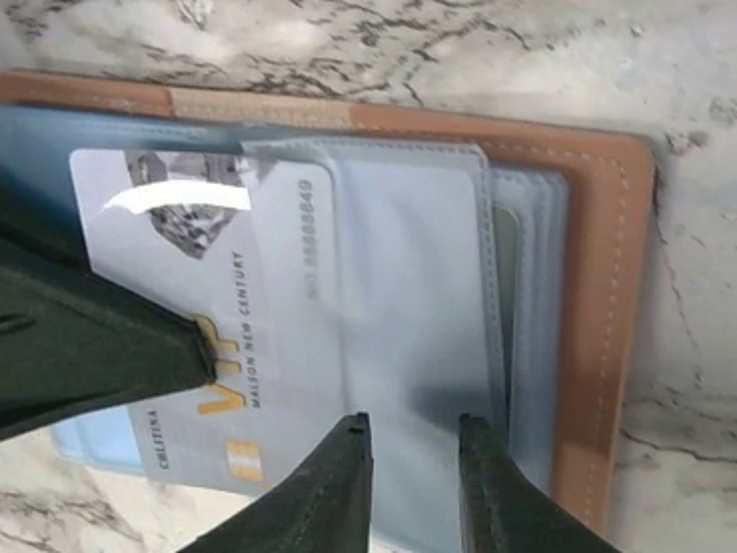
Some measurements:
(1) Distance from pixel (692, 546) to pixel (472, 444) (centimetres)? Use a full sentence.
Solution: The segment joining pixel (472, 444) and pixel (692, 546) has a length of 6.2 centimeters.
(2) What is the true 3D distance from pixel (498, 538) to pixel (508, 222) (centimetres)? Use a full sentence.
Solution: Measured point to point, pixel (498, 538) and pixel (508, 222) are 6.3 centimeters apart.
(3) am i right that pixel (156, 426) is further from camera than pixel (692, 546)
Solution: yep
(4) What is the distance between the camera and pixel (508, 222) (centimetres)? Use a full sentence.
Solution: The camera is separated from pixel (508, 222) by 13.4 centimeters.
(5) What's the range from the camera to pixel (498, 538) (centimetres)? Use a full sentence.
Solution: The distance from the camera to pixel (498, 538) is 8.5 centimeters.
